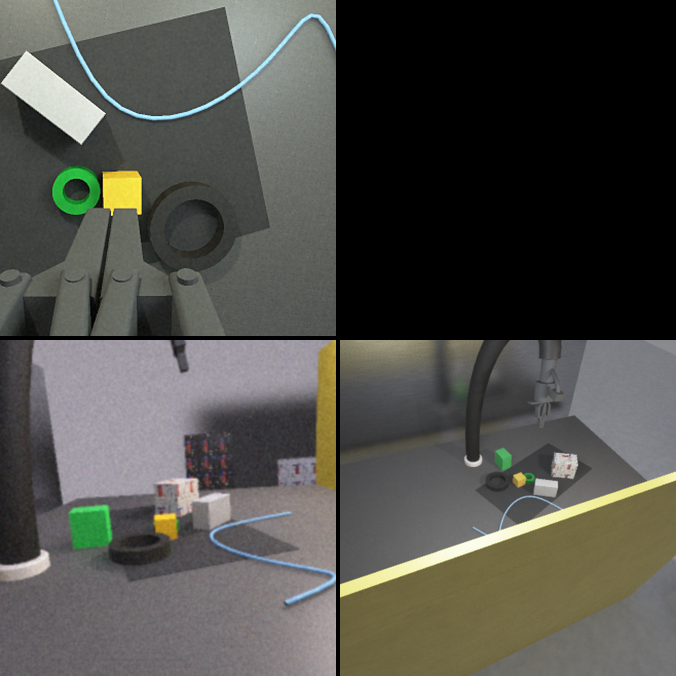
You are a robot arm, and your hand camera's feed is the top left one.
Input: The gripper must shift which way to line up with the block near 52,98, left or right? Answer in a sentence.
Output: Compared with the jaws, the block near 52,98 is off to the left.
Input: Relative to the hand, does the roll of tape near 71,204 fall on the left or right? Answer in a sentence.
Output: Measured against the claw, the roll of tape near 71,204 lies left.
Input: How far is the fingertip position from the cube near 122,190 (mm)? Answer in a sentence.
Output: From the fingertips, the distance to the cube near 122,190 comes to 291 millimeters.
